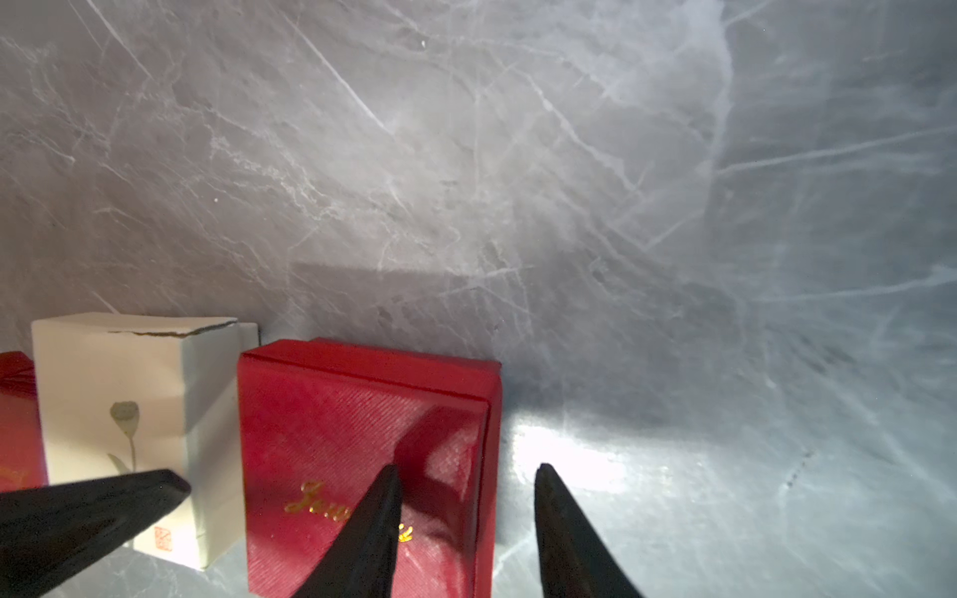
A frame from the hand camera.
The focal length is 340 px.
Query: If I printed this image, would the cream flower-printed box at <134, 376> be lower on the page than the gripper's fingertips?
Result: No.
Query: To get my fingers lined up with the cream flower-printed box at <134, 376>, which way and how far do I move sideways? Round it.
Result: My estimate is 5 inches left.
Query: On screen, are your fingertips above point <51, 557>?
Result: Yes.
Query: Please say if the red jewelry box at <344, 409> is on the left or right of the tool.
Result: Left, that's it.
